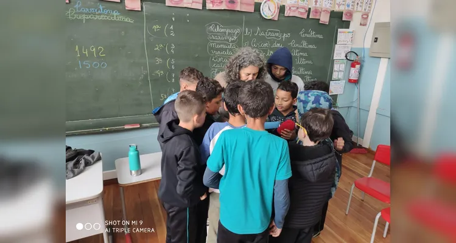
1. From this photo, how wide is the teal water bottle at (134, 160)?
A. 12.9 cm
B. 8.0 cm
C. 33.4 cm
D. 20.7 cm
B
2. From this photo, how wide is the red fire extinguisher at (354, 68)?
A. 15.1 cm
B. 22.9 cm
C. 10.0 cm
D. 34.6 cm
A
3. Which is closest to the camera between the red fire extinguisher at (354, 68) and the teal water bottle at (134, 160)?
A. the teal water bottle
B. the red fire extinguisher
A
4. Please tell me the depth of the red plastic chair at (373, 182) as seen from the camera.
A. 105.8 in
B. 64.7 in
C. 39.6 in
A
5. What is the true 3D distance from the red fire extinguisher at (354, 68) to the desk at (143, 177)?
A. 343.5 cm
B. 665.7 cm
A
